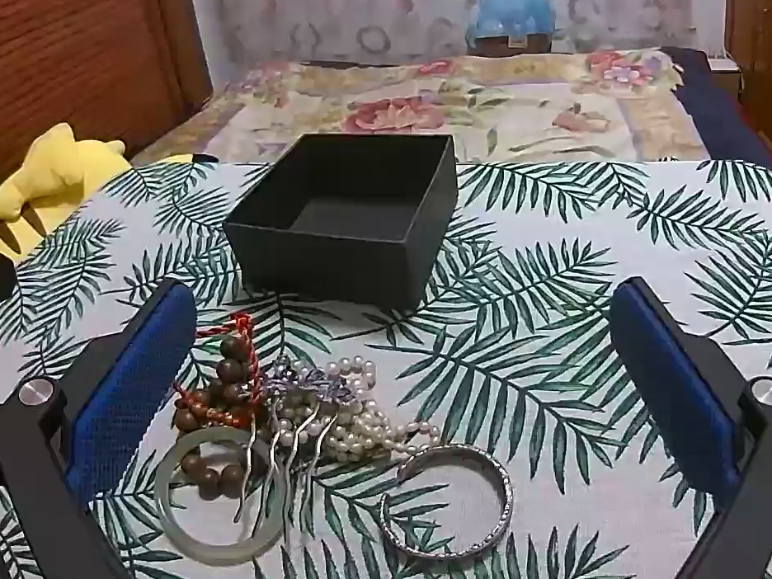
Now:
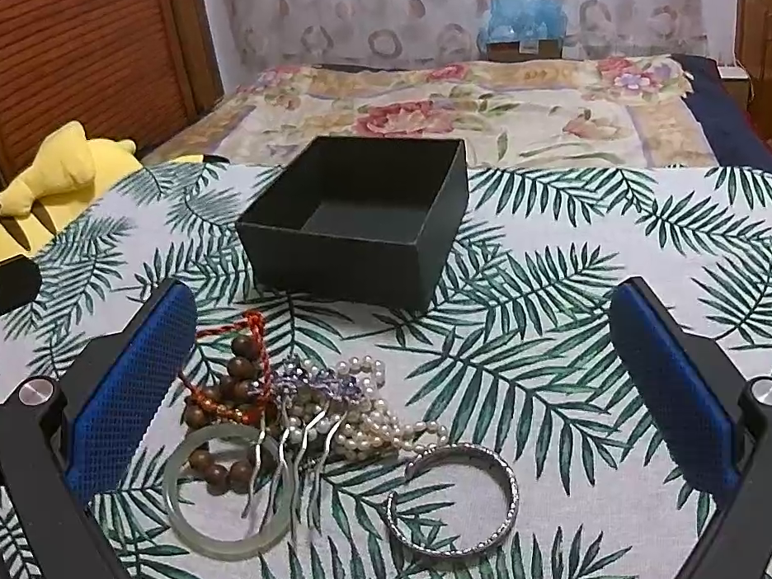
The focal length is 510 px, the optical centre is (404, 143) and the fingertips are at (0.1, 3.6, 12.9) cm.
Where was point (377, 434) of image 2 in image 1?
[368, 435]
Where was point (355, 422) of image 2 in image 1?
[346, 424]
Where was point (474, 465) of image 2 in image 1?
[467, 466]
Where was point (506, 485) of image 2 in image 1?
[500, 485]
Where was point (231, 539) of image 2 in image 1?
[224, 544]
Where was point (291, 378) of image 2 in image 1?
[281, 380]
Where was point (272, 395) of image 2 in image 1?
[262, 398]
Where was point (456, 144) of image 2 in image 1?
[444, 140]
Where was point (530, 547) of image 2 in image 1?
[525, 548]
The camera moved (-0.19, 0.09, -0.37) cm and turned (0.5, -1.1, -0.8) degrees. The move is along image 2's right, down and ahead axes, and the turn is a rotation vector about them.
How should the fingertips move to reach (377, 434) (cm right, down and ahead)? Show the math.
Match in image 1: (368, 435)
Lens distortion: too large to triangulate
Depth by eye: about 21.8 cm
Right of the camera: about -1.3 cm
Down from the camera: about 14.1 cm
From the fingertips = (right, down, depth) - fingertips = (-1.3, 14.1, 21.8) - (0.1, 3.6, 12.9) = (-1.4, 10.5, 8.9) cm
Would the fingertips close on that exact spot? no
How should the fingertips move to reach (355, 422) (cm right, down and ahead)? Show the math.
Match in image 1: (346, 424)
Lens distortion: too large to triangulate
Depth by eye: about 22.6 cm
Right of the camera: about -2.5 cm
Down from the camera: about 13.9 cm
From the fingertips = (right, down, depth) - fingertips = (-2.5, 13.9, 22.6) - (0.1, 3.6, 12.9) = (-2.6, 10.3, 9.7) cm
Would the fingertips close on that exact spot? no
